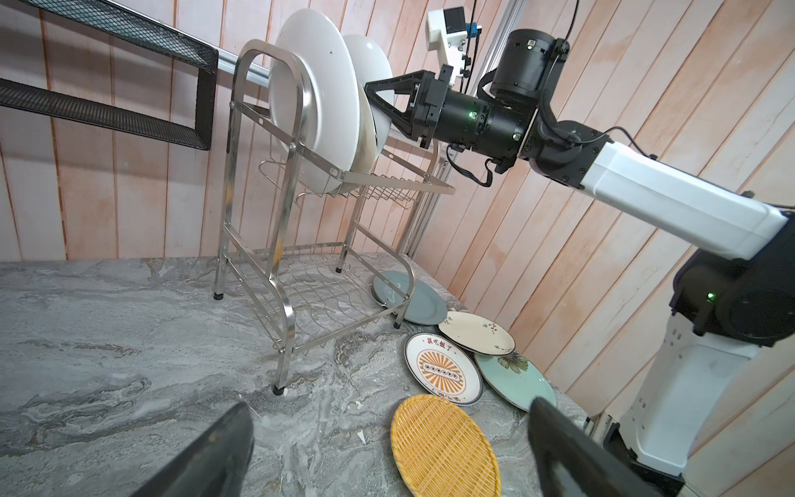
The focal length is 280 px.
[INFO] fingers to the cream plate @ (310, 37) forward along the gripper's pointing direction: 12.6 inches
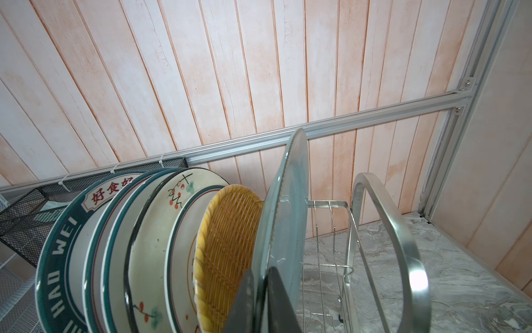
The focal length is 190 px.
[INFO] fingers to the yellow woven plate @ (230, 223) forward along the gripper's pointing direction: 4.1 inches
